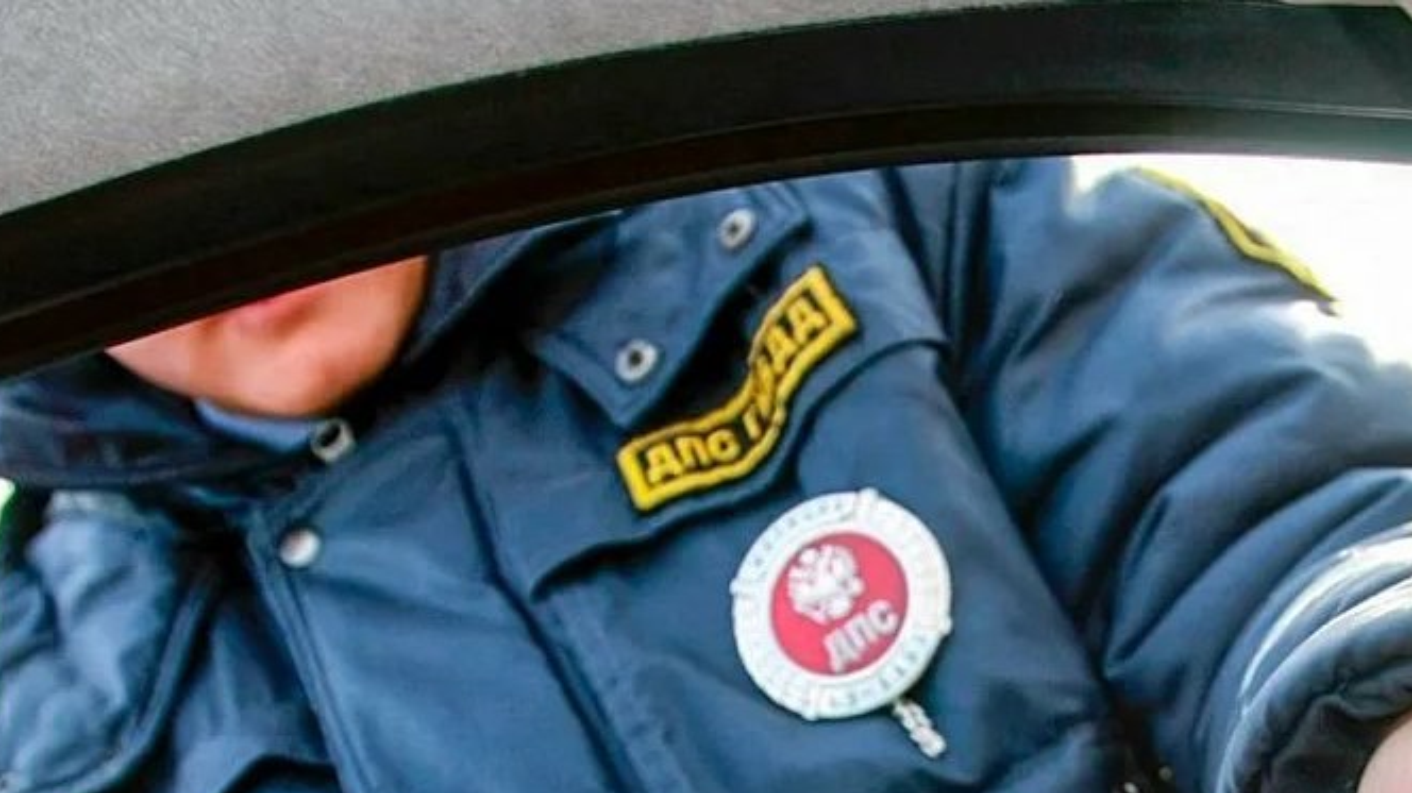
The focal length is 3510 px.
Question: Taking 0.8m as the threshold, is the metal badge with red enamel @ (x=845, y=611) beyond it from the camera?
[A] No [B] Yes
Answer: [B]

